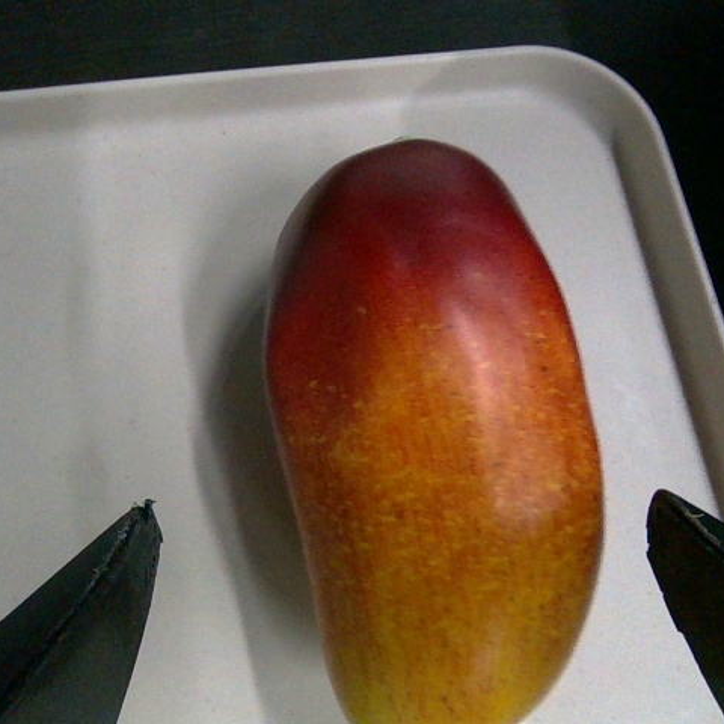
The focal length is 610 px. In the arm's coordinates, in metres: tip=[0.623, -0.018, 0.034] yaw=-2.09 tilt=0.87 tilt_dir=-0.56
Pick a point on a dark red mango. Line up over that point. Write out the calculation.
Dark red mango: pixel (438, 438)
Going straight down, the gripper lands at: (400, 513)
Error right in the image ≈ 0.005 m
Error up in the image ≈ 0.010 m
Image right, in the arm's axes = (cos(yaw), sin(yaw)) = (cos(-2.09), sin(-2.09)) = (-0.496, -0.868)
Image up, in the arm's axes = (-sin(yaw), cos(yaw)) = (0.868, -0.496)
Move = error right * image right + error up * image up = 0.005 * (-0.496, -0.868) + 0.010 * (0.868, -0.496) = (0.006, -0.009) m
Target = tip + move = (0.623, -0.018) + (0.006, -0.009) = (0.629, -0.027) m
Length of the move = sqrt(0.006^2 + (-0.009)^2) = 0.011 m
Lined up to begin with (within 0.02 m)? 0.011 < 0.02, so yes
